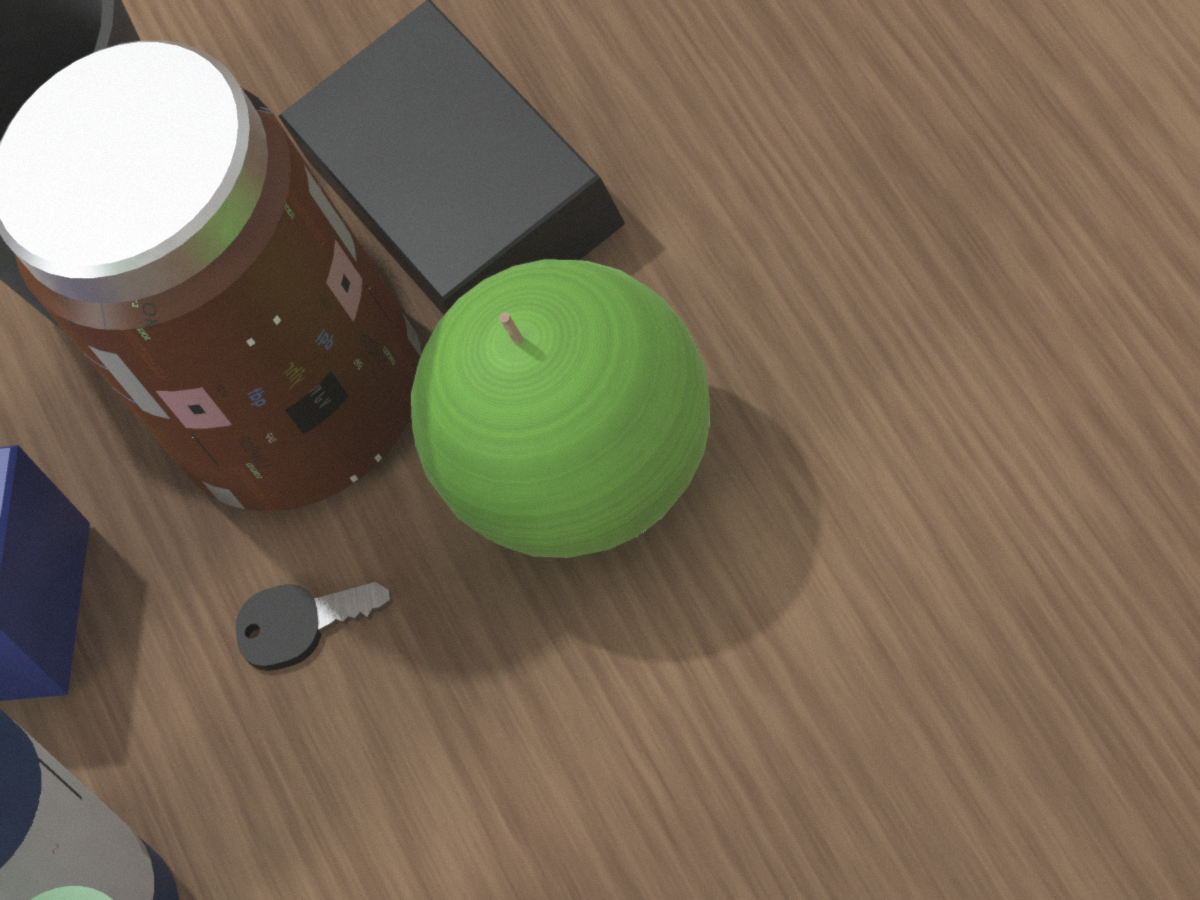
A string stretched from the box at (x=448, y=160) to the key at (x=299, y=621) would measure 4.8 in.
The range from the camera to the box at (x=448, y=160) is 32.6 in.
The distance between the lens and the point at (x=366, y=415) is 31.4 in.
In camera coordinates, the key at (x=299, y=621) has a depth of 31.5 in.
